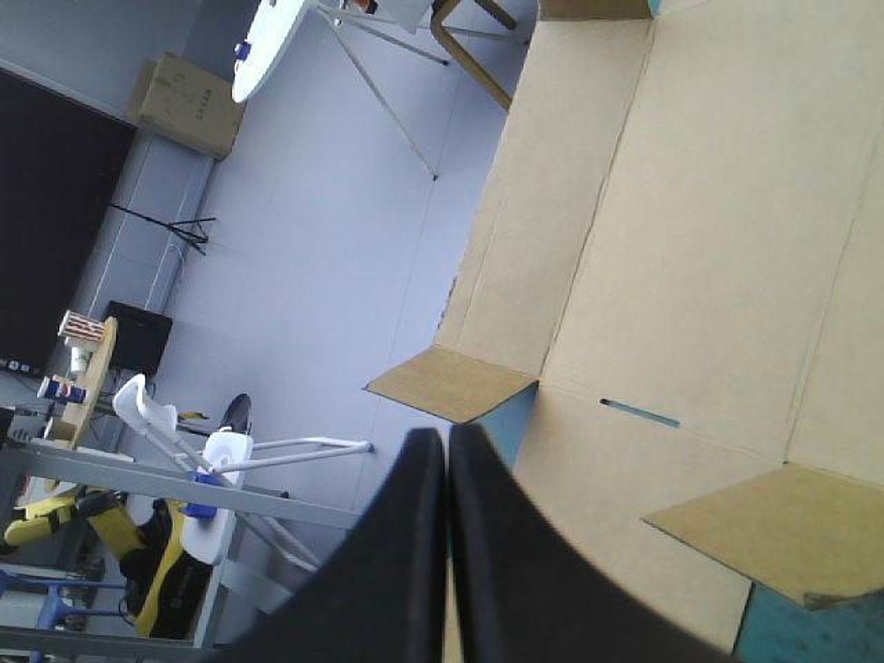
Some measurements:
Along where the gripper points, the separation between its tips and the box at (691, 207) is 0.313 m.
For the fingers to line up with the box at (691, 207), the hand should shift 0.158 m to the right.
